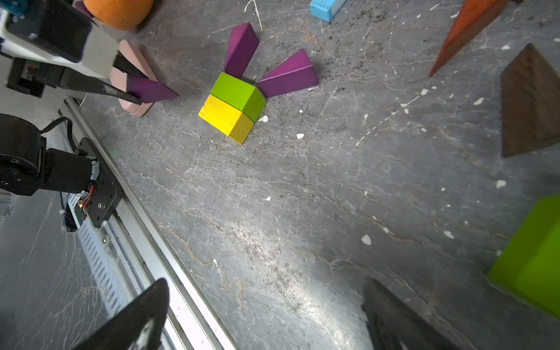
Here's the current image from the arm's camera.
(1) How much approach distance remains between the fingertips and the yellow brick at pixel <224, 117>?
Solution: 16.5 cm
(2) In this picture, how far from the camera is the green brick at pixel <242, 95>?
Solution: 22.0 cm
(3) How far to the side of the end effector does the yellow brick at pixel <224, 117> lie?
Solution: left: 5.4 cm
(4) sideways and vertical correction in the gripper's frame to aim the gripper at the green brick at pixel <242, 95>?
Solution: left: 3.3 cm and up: 6.4 cm
